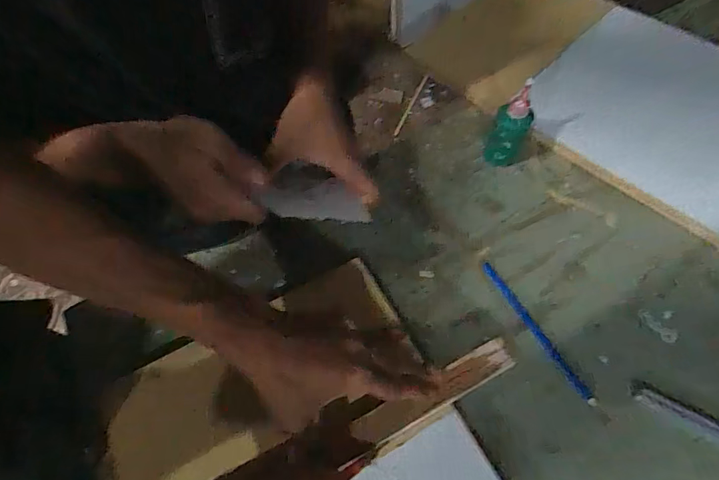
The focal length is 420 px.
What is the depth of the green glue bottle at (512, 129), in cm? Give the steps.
Edge pixels: (530, 80), (494, 166)
Physical size parallel to the image plane: about 11.2 cm
Size in pixels = sqrt((530 - 494)^2 + (166 - 80)^2) = 93 px
Distance from the camera = focal length * physical size / size in pixels = 420 * 11.2 / 93 = 50.6 cm
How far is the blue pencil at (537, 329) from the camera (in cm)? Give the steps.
Edge pixels: (482, 262), (595, 406)
Physical size parallel to the image plane: about 19.1 cm
Size in pixels = sqrt((595 - 482)^2 + (406 - 262)^2) = 183 px
Distance from the camera = focal length * physical size / size in pixels = 420 * 19.1 / 183 = 43.8 cm
